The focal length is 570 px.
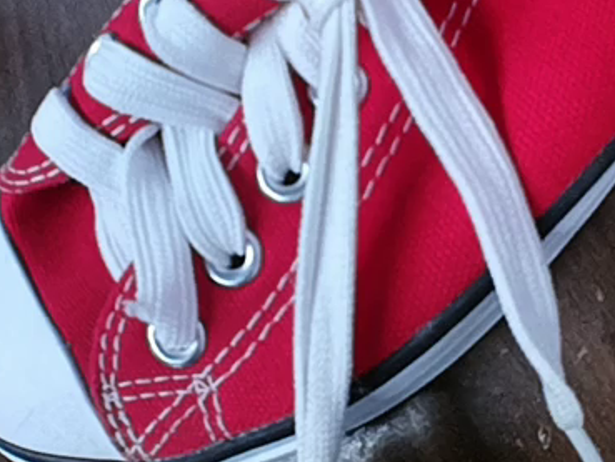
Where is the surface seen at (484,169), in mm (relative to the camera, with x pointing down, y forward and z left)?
(-7, 67, -22)

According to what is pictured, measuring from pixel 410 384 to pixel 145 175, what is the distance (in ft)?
0.178

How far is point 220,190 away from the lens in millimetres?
88

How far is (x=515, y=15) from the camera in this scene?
7.0 cm

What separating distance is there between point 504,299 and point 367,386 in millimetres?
25

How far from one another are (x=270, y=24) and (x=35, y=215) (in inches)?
2.26

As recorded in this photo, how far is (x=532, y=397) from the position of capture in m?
0.094

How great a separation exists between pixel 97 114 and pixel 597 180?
7.9 cm

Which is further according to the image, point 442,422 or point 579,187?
point 442,422

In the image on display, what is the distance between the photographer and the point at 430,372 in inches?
3.41

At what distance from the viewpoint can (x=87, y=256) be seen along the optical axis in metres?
0.098

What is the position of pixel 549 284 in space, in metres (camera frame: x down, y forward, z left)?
(0.007, 0.068, -0.031)

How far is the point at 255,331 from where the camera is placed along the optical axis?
0.278ft

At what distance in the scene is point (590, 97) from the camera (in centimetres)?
6.5

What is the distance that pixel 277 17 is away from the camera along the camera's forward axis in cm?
8.3

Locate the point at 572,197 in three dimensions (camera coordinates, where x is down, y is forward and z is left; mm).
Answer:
(-4, 71, -36)

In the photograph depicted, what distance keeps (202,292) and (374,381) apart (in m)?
0.030

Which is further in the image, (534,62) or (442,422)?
(442,422)

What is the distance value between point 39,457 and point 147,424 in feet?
0.098

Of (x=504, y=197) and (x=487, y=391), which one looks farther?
(x=487, y=391)

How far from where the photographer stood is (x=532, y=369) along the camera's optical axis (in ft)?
0.311
